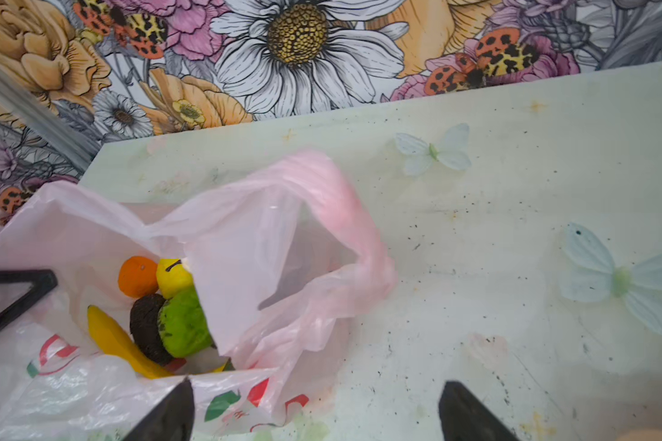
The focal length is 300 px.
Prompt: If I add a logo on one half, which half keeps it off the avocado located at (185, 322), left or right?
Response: right

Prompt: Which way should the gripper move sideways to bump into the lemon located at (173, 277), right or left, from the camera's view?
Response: left

